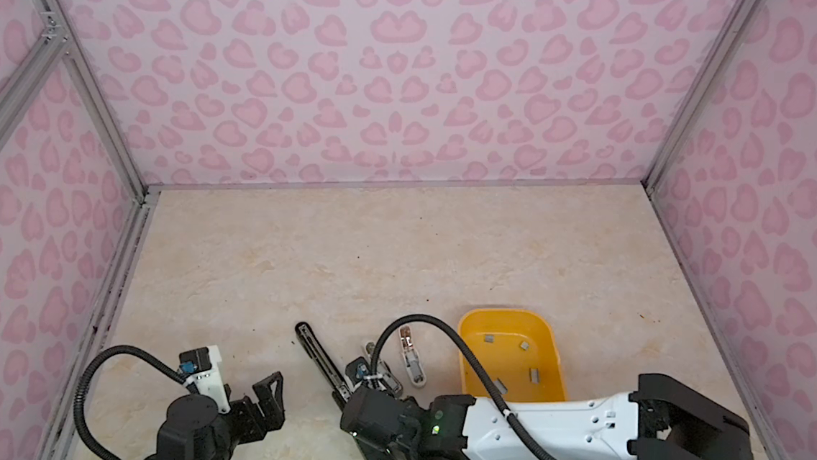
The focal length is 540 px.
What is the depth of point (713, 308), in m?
1.08
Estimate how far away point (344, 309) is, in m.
1.03
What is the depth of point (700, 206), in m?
1.12
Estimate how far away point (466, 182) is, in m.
1.27
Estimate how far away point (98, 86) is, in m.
1.05
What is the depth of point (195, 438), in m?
0.59
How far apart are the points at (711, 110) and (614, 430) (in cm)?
86.3
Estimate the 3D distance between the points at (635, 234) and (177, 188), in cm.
102.3
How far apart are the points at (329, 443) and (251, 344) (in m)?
0.23
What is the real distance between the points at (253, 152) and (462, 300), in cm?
55.9
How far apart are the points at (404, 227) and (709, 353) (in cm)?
61.8
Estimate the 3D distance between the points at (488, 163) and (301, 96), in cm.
45.2
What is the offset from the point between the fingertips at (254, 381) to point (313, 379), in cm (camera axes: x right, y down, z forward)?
7.8, 3.1, 12.3
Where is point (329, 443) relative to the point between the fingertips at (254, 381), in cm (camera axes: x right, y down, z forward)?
11.0, 11.4, 5.5
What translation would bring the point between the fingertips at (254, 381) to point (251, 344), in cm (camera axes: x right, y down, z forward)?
-4.1, -2.1, 17.1
